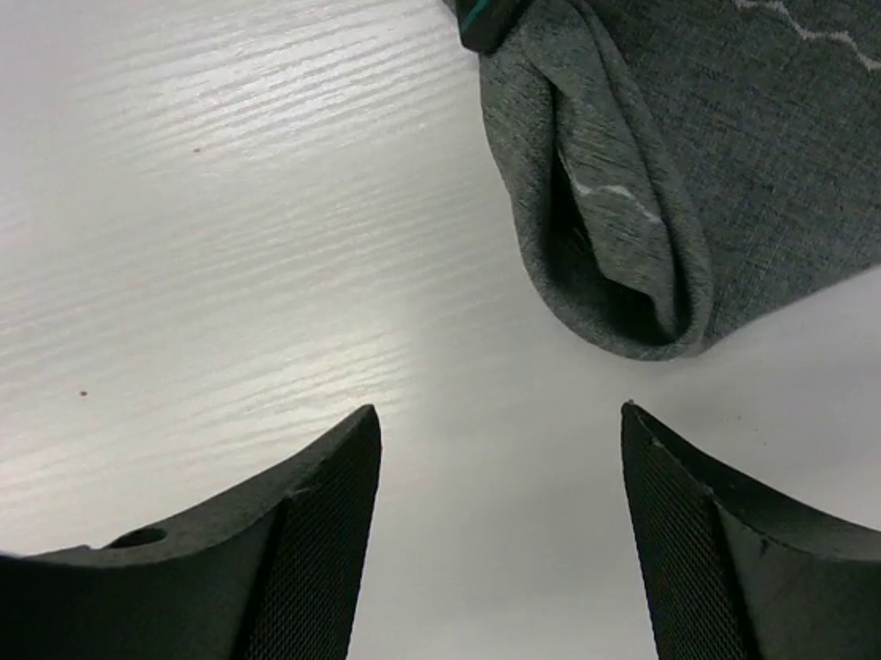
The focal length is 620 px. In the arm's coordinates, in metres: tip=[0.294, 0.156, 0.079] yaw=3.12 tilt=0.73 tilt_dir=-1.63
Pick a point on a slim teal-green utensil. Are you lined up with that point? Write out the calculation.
Slim teal-green utensil: at (488, 2)
Spot straight below the gripper: (491, 373)
Gap right in the picture ~ 0.000 m
Gap up in the picture ~ 0.111 m
Picture right, in the arm's axes = (cos(yaw), sin(yaw)) = (cos(3.12), sin(3.12)) = (-1.000, 0.022)
Picture up, in the arm's axes = (-sin(yaw), cos(yaw)) = (-0.022, -1.000)
Move = gap right * picture right + gap up * picture up = 0.000 * (-1.000, 0.022) + 0.111 * (-0.022, -1.000) = (-0.002, -0.111) m
Target = tip + move = (0.294, 0.156) + (-0.002, -0.111) = (0.292, 0.045) m
Distance to move = sqrt((-0.002)**2 + (-0.111)**2) = 0.111 m
Lined up (within 0.02 m)? 0.111 >= 0.02, so no
